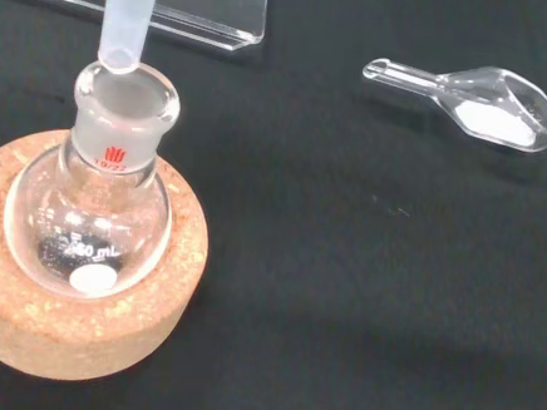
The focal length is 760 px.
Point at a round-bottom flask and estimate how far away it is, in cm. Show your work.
Location: (87, 225)
Endpoints: (19, 175), (162, 185)
Apparent span = √((162 - 19)² + (185 - 175)²) = 143 px
Physical span ≈ 4.1 cm
Depth = focal length · physical span / apparent span = 760 · 4.1 / 143 = 21.8 cm
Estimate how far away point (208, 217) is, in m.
0.30
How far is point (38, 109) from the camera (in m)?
0.30
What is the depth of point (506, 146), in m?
0.39
